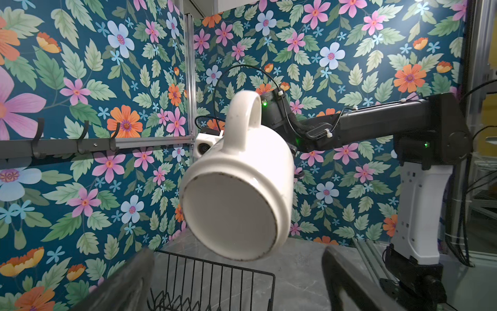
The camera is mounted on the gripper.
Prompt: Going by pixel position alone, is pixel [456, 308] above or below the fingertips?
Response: Below.

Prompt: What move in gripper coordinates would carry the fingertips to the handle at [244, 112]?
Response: 0.1 in right, 2.4 in up, 2.0 in forward.

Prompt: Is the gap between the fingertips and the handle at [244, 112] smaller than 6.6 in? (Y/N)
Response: Y.

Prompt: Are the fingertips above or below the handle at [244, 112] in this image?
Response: Below.

